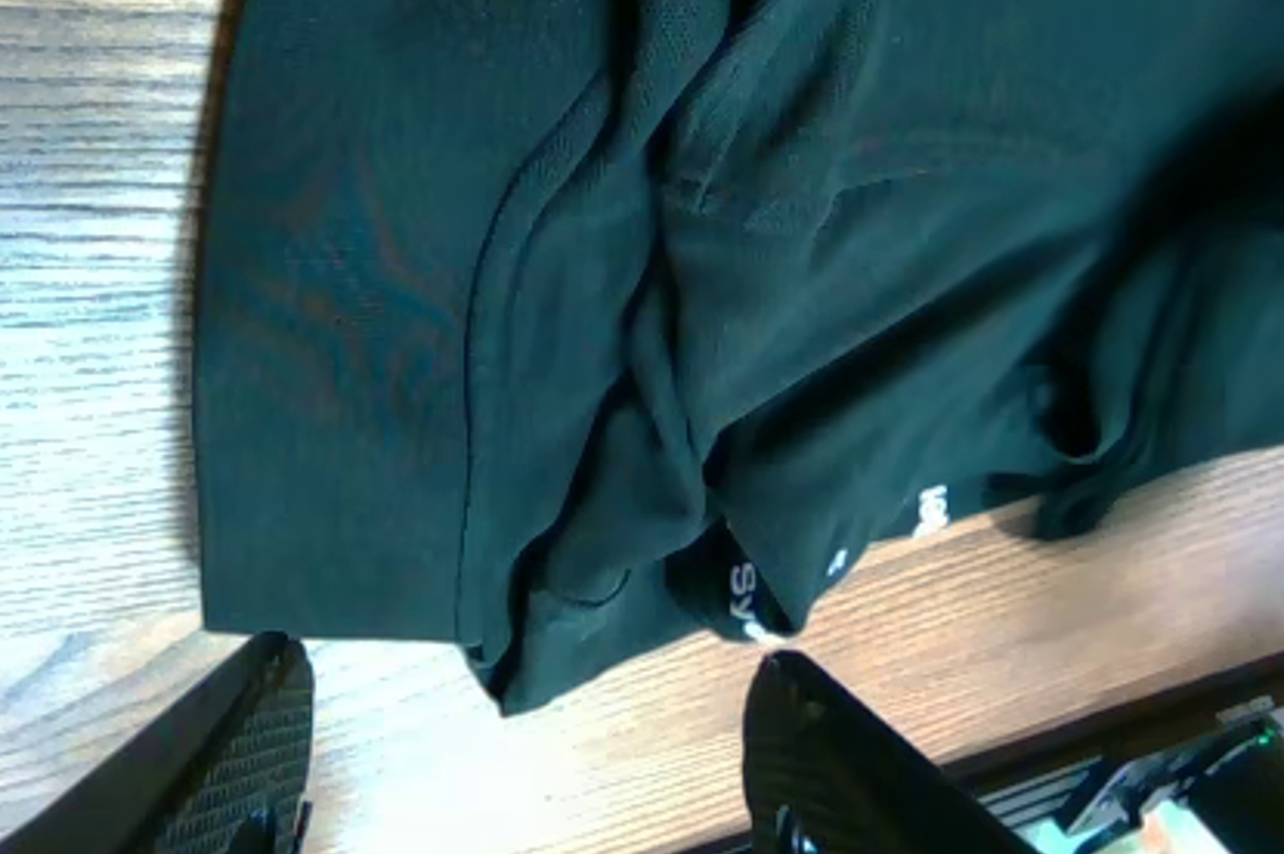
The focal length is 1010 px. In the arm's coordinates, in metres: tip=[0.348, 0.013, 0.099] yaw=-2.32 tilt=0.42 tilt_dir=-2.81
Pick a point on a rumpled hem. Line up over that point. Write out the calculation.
Rumpled hem: pixel (595, 391)
Going straight down, the gripper lands at: (314, 187)
Gap right in the picture ≈ 0.052 m
Gap up in the picture ≈ -0.056 m
Picture right, in the arm's axes = (cos(yaw), sin(yaw)) = (cos(-2.32), sin(-2.32)) = (-0.681, -0.732)
Picture up, in the arm's axes = (-sin(yaw), cos(yaw)) = (0.732, -0.681)
Move = gap right × picture right + gap up × picture up = 0.052 × (-0.681, -0.732) + (-0.056) × (0.732, -0.681) = (-0.076, 0.000) m
Goal = tip + move = (0.348, 0.013) + (-0.076, 0.000) = (0.272, 0.013) m
Length of the move = √((-0.076)² + 0.000²) = 0.076 m
Lined up before the move (within 0.02 m)? 0.076 ≥ 0.02, so no
